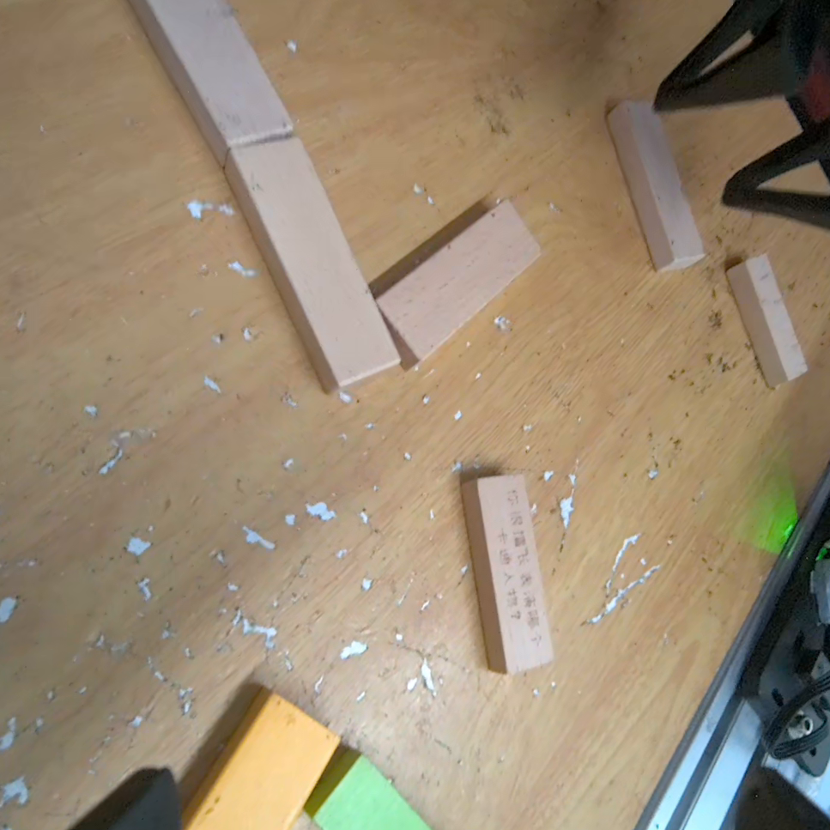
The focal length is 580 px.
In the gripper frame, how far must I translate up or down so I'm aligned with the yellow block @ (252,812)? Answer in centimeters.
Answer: 8.0 cm down
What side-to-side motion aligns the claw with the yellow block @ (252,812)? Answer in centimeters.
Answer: 5.9 cm to the left
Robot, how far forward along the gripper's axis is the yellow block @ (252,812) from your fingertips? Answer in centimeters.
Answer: 5.2 cm
